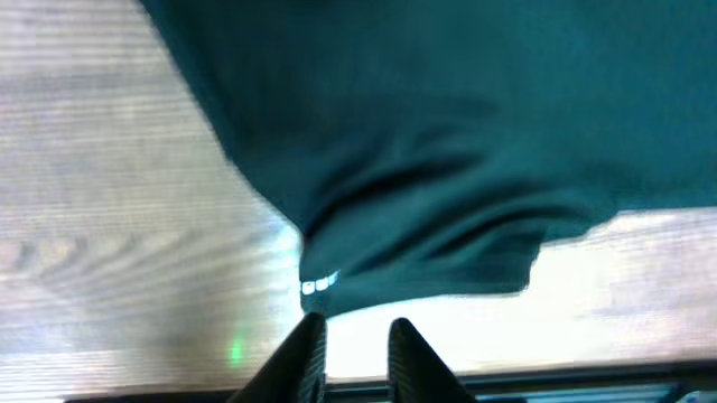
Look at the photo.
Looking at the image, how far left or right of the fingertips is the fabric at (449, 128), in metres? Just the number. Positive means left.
-0.040
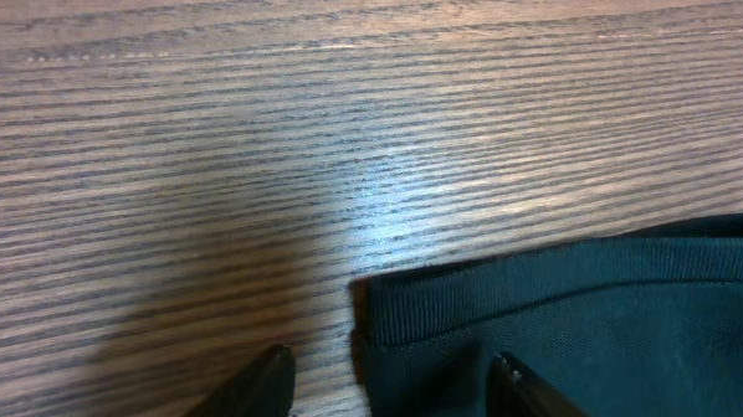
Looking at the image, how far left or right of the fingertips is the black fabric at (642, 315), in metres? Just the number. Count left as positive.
-0.082
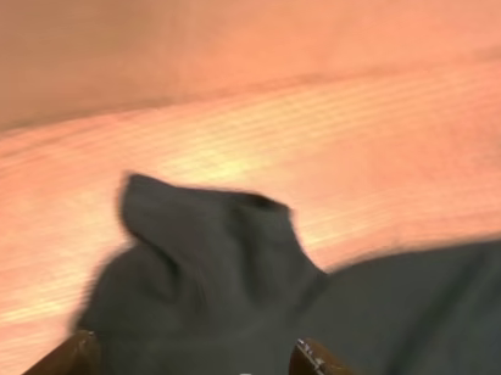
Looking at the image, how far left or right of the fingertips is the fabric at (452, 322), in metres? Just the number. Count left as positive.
-0.208
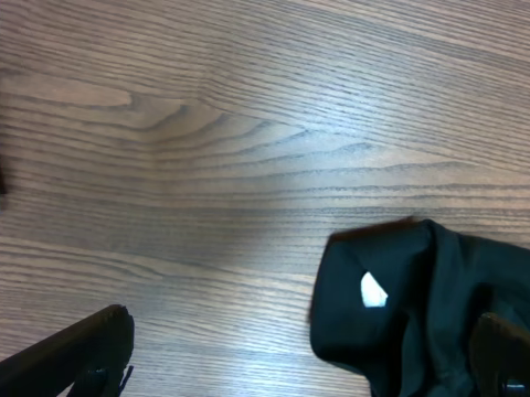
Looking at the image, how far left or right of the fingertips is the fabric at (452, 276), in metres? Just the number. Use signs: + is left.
-0.129
